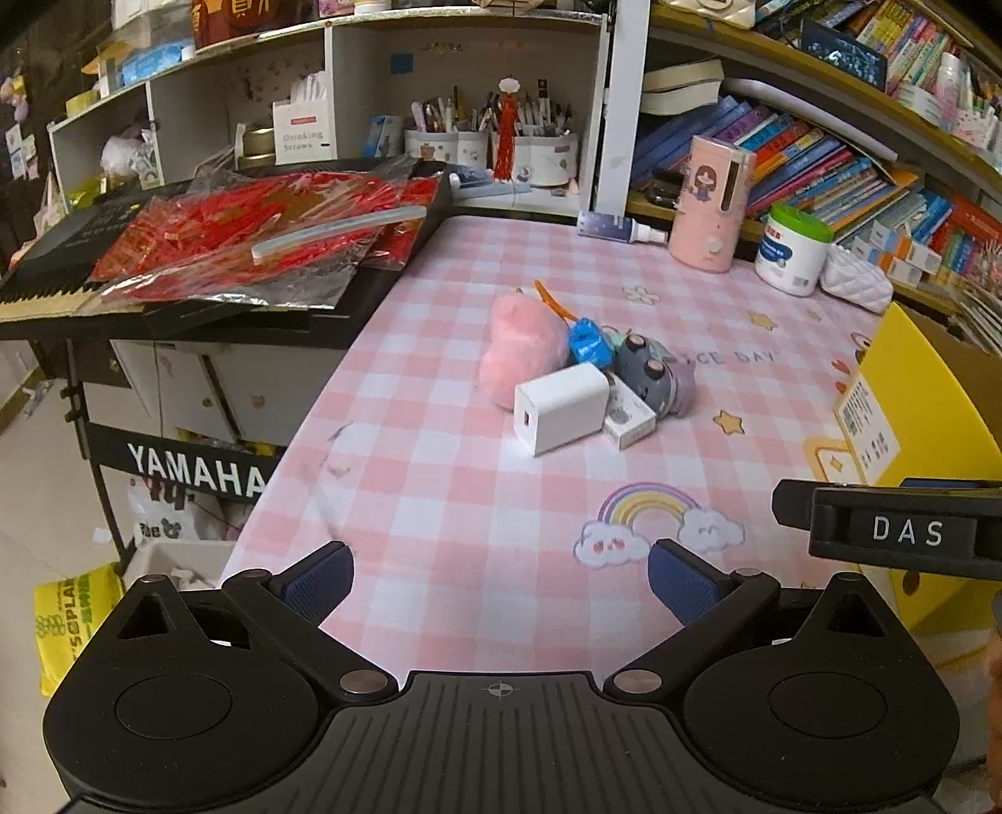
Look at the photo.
the white box @ (x=627, y=422) distance from viewpoint: 0.292 m
the white charger block @ (x=558, y=408) span across: 0.062 m
distance from the white box @ (x=627, y=422) to the pink plush toy @ (x=526, y=349): 0.080 m
sensor-to-white charger block @ (x=558, y=408) distance: 0.268 m
